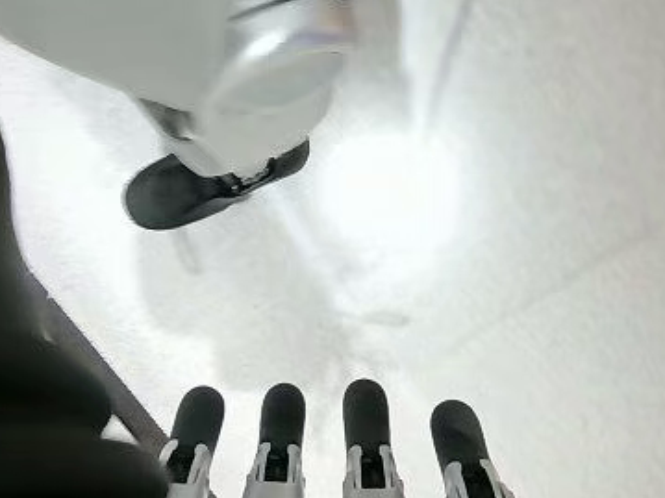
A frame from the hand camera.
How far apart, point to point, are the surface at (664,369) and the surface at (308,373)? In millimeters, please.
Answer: 356 mm
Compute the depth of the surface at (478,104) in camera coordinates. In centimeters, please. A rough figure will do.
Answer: 54 cm
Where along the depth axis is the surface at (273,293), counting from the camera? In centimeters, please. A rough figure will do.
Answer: 55 cm
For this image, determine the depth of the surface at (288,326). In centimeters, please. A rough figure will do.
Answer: 56 cm
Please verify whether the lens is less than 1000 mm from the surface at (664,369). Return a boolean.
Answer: true
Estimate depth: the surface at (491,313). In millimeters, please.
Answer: 577 mm
